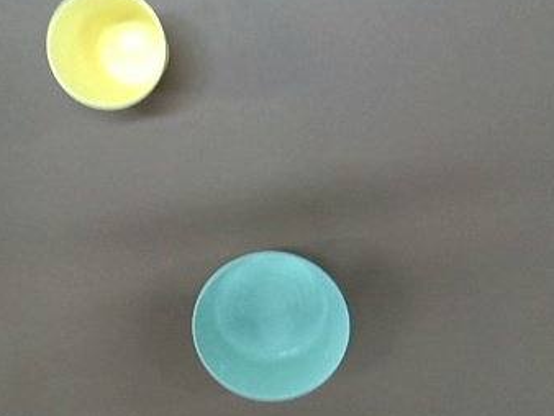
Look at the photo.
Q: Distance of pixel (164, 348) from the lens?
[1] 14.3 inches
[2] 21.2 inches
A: 2
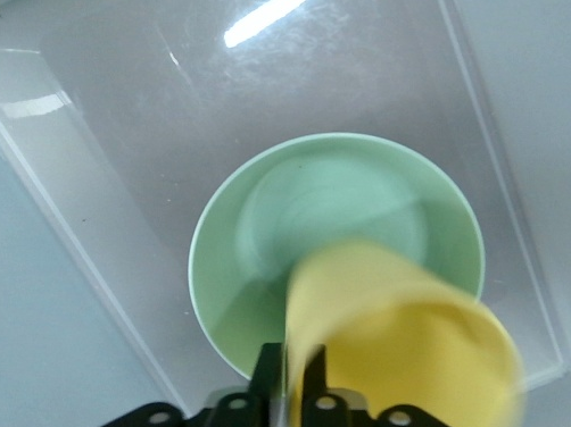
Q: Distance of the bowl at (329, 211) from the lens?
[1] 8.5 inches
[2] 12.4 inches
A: 1
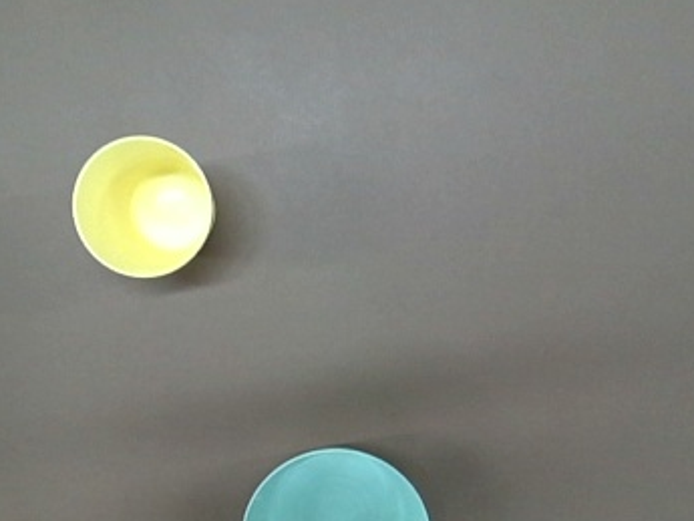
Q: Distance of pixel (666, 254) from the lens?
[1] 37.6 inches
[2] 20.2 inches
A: 2
